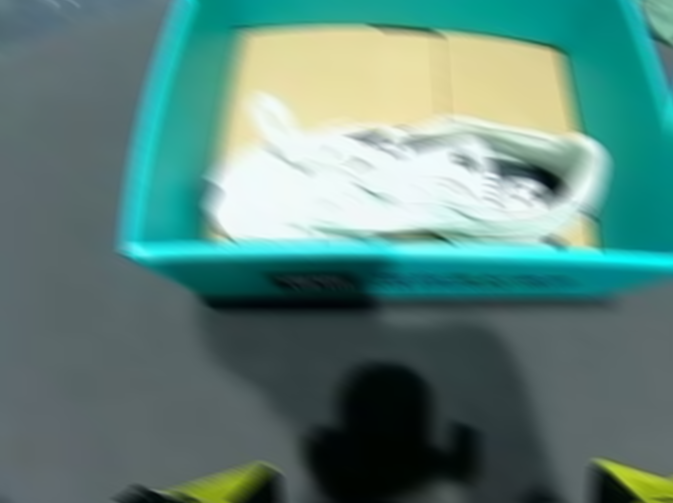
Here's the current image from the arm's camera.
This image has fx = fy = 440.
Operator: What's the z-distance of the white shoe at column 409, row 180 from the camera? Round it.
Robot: Around 11 inches
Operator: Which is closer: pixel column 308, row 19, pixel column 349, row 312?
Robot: Pixel column 349, row 312
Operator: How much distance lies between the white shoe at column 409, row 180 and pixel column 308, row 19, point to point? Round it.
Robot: Around 10 inches
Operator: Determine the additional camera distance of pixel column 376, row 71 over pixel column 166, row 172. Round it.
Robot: Around 5 inches
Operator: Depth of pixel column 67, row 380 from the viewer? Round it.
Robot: Around 14 inches
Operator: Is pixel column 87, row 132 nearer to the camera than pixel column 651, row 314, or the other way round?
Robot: Pixel column 651, row 314
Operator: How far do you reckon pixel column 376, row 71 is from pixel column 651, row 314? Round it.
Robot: Around 14 inches
